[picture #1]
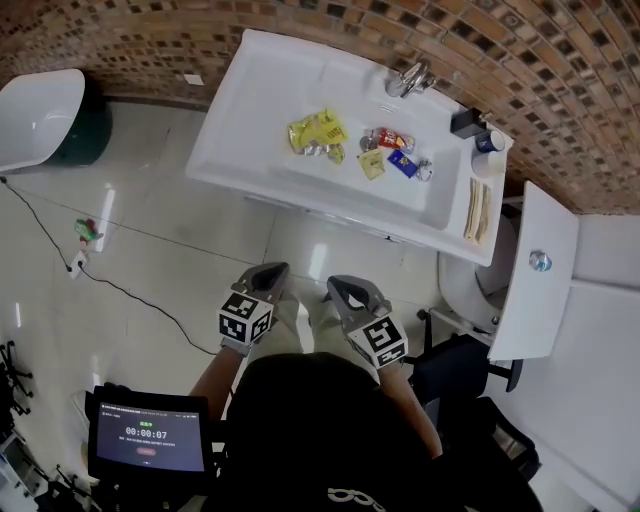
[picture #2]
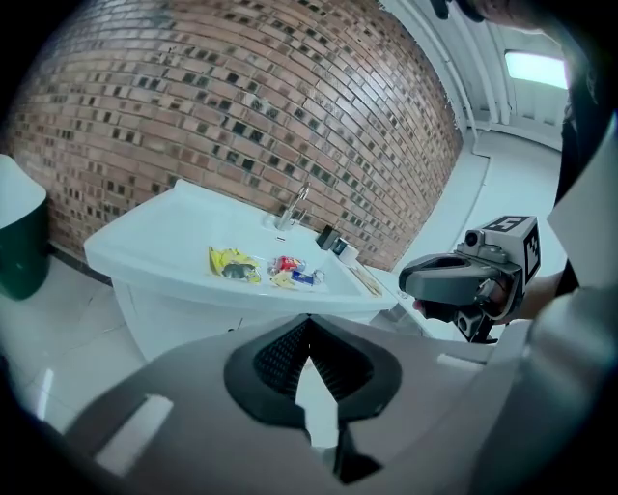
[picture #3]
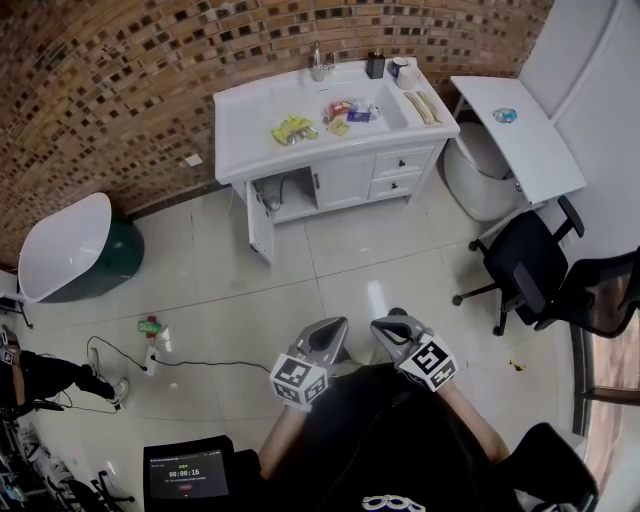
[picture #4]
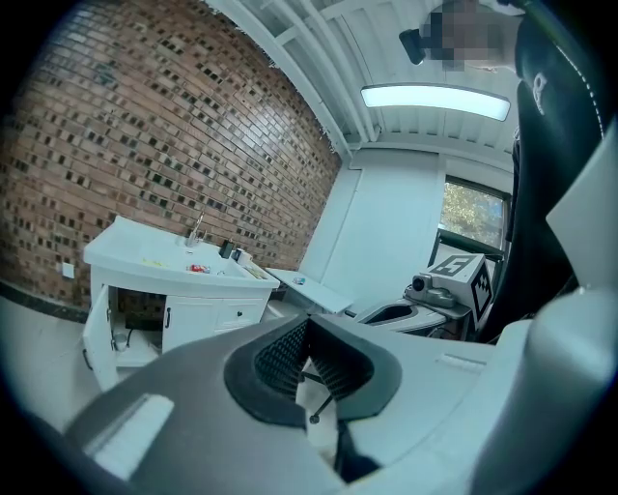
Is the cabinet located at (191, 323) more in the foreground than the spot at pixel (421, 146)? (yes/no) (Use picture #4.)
yes
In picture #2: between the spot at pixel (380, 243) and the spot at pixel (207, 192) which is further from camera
the spot at pixel (380, 243)
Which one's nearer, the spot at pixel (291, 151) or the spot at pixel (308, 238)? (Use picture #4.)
the spot at pixel (291, 151)
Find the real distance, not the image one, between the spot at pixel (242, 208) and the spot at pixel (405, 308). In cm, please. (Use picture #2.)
about 106.9 cm
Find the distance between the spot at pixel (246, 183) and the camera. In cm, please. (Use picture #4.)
about 108.2 cm
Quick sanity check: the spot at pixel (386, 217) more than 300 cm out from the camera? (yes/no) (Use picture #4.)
no
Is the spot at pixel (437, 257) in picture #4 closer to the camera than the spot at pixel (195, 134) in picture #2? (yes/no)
no
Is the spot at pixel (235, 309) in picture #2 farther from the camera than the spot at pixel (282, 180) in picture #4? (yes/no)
no
